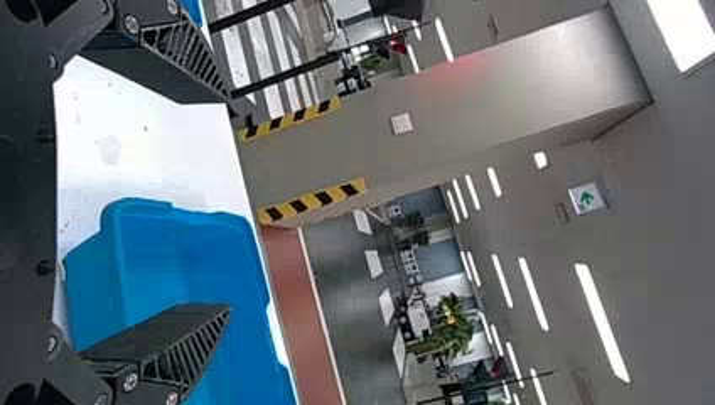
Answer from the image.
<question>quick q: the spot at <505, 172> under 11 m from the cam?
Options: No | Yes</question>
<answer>Yes</answer>
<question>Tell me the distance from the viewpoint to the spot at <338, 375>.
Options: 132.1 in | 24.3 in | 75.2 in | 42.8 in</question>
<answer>132.1 in</answer>
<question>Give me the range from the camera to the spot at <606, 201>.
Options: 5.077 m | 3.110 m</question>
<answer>3.110 m</answer>
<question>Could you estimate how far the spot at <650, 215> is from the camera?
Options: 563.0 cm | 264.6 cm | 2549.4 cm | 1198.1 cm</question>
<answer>264.6 cm</answer>
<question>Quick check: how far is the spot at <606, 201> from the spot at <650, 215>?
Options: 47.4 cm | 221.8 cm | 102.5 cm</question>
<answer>47.4 cm</answer>
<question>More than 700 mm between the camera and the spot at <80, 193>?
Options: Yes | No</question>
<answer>No</answer>
